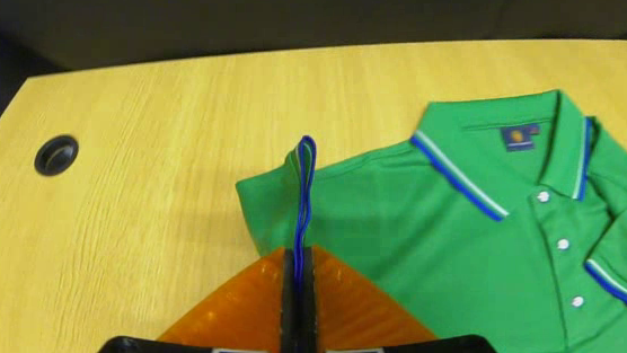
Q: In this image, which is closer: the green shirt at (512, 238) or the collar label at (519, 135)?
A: green shirt
